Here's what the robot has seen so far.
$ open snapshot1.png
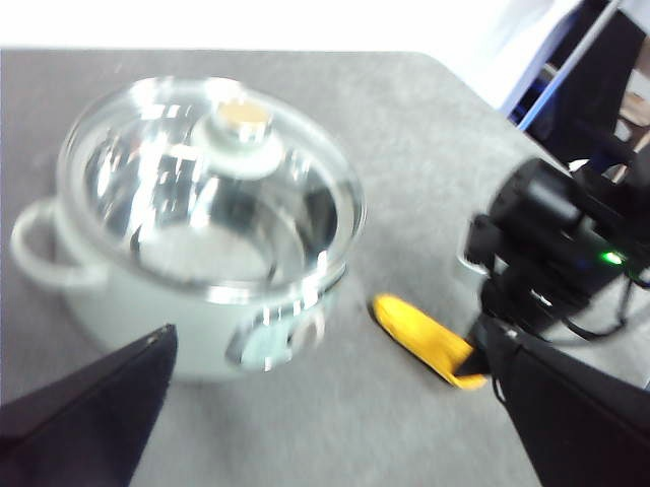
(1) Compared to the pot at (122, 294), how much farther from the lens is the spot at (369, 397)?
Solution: around 132 millimetres
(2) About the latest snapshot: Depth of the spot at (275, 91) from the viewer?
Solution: around 758 millimetres
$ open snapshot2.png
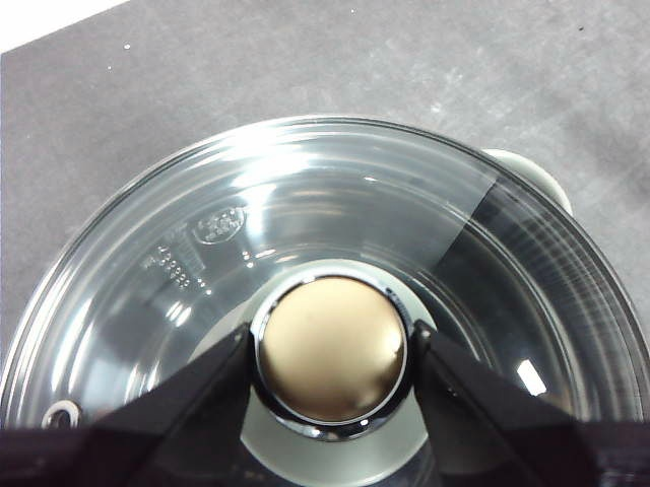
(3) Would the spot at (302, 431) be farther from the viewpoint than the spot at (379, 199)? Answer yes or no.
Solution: no
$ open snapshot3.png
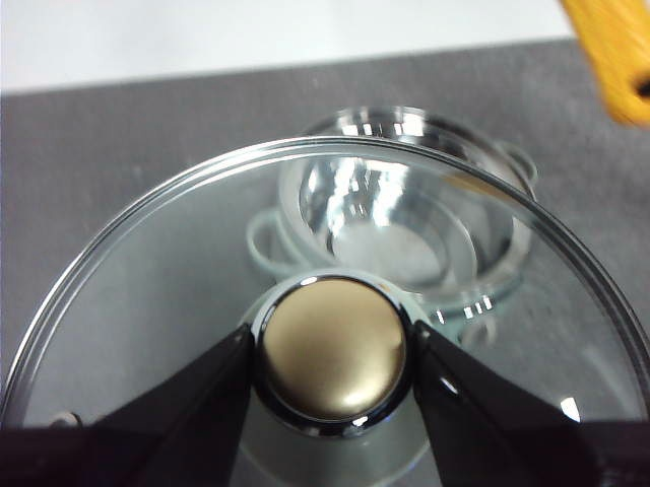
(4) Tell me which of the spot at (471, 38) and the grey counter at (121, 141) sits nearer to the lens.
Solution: the grey counter at (121, 141)
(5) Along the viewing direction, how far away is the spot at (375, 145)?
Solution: around 201 millimetres
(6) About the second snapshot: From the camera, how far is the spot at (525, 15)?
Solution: around 465 millimetres
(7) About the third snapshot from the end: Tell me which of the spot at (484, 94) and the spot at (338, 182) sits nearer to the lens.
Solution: the spot at (338, 182)
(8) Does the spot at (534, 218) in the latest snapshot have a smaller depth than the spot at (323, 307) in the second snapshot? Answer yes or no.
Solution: no
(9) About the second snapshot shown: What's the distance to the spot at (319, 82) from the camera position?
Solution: around 416 millimetres
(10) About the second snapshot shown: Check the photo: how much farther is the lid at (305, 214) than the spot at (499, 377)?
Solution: around 124 millimetres
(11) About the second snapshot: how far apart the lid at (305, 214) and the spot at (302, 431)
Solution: around 124 millimetres
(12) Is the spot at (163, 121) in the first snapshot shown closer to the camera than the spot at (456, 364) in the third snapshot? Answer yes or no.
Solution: no
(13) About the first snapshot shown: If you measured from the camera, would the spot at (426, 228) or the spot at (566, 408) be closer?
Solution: the spot at (566, 408)
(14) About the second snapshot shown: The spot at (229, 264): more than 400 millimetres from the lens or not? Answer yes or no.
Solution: no
